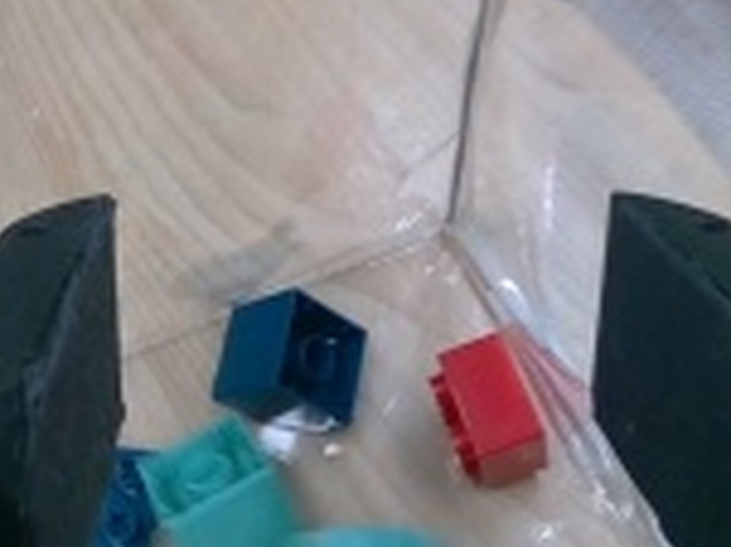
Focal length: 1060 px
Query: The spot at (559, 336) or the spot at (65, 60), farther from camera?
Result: I think the spot at (65, 60).
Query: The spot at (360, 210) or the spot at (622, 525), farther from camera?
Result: I think the spot at (360, 210).
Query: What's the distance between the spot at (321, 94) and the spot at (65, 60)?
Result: That's roughly 99 mm.
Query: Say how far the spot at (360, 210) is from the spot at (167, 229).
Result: Estimated: 66 mm.
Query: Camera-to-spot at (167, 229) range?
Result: 352 mm from the camera.
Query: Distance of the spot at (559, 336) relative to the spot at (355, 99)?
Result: roughly 112 mm
